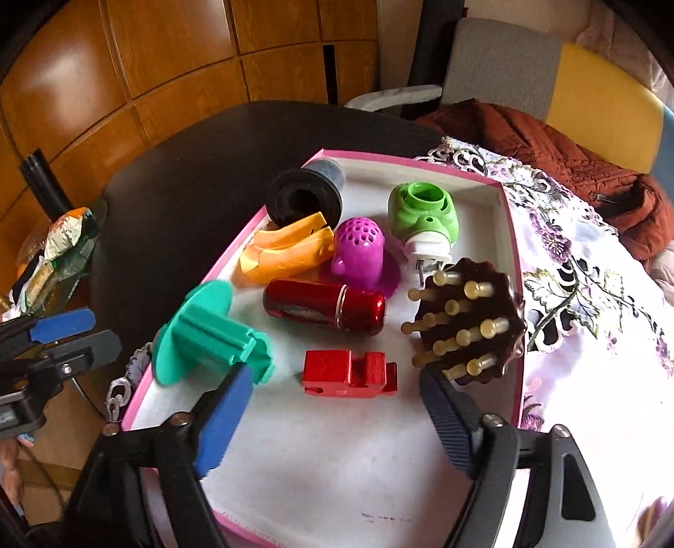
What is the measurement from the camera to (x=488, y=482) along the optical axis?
40 millimetres

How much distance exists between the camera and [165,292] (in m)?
0.193

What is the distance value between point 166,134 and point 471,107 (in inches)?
35.97

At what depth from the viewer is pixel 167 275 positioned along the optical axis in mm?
205

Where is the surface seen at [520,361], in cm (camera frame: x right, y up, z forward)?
(9.4, -4.2, 10.5)

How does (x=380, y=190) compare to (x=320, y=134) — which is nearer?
(x=380, y=190)

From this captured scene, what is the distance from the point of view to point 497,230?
0.192m

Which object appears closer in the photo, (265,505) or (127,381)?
(265,505)

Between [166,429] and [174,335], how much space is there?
77mm

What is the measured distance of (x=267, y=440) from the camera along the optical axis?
116mm

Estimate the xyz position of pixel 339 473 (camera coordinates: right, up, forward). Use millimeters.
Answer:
(1, -99, 103)

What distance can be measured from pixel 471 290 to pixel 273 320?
11.9cm

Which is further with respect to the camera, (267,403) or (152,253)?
(152,253)

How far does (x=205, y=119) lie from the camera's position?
59.6 centimetres

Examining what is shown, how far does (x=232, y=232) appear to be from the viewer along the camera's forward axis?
23.2cm

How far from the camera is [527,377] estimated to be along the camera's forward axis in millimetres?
130

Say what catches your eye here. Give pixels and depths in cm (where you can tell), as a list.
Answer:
- red block (350, 374): 10.9 cm
- pink-rimmed box (508, 269)

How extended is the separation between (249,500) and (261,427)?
0.045 meters
